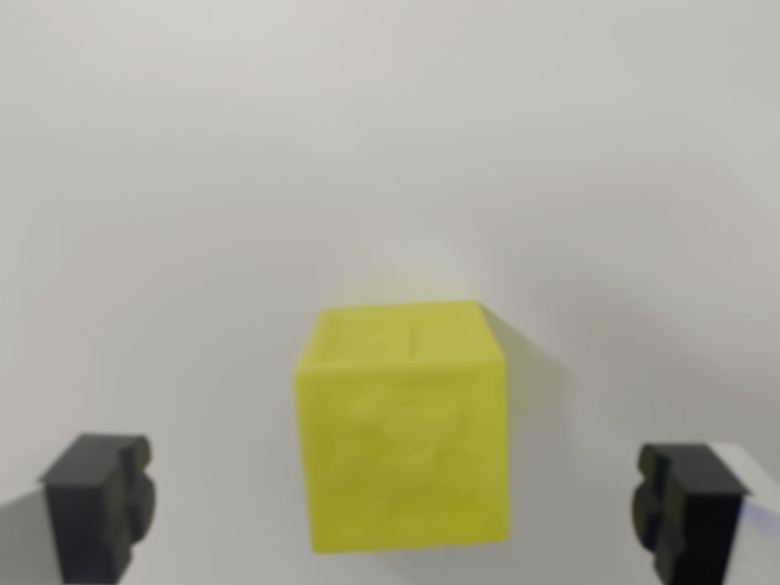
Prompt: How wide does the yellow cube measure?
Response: The real width of the yellow cube is roughly 2.0 in.

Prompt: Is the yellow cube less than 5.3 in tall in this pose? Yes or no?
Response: Yes.

